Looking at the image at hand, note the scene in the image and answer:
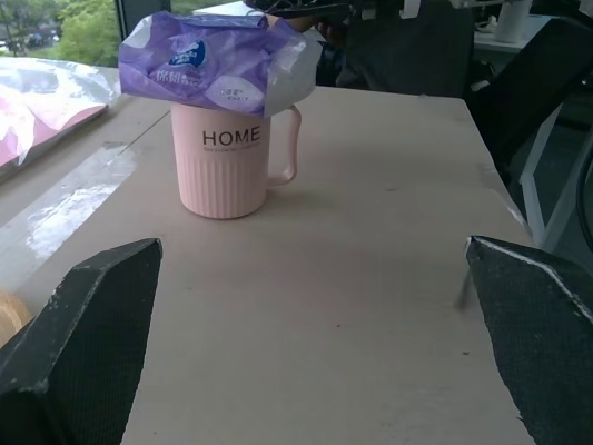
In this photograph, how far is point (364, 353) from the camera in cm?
24.8

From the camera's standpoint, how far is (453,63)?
2.805 ft

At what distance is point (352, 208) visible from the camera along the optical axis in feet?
1.221

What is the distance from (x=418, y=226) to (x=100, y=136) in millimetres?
368

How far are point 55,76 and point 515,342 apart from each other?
2.193 feet

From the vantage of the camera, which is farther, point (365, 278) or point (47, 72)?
point (47, 72)

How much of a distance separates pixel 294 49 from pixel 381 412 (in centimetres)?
22.5

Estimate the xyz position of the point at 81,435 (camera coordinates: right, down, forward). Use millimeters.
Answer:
(-31, 31, 61)

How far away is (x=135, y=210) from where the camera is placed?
1.201ft

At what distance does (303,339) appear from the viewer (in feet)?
0.833

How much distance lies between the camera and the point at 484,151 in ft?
1.619

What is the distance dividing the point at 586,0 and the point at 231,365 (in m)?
0.317

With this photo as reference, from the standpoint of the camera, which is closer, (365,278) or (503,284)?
(503,284)

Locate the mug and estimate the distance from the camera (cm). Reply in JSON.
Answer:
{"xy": [231, 158], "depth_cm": 33.1}

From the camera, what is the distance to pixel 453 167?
0.454 meters

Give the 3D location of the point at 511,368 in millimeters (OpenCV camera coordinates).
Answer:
(42, 29, 86)

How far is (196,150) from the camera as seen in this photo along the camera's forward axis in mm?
327

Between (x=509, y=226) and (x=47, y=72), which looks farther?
(x=47, y=72)
